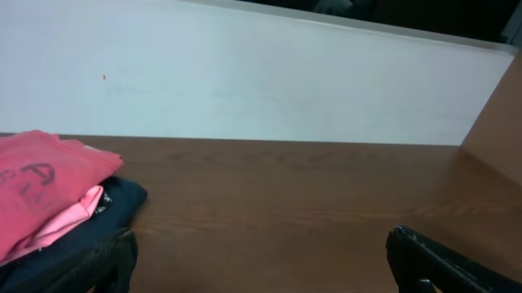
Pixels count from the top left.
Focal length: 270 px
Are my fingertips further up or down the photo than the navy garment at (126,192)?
Down
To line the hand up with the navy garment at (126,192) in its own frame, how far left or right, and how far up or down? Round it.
24 cm left, then 20 cm down
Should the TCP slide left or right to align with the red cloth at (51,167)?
Left
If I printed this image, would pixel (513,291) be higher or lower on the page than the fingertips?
Lower
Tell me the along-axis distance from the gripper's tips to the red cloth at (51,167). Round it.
25 cm
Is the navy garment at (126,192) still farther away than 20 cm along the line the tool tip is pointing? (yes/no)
Yes
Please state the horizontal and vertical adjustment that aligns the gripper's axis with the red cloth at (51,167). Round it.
30 cm left, then 12 cm down
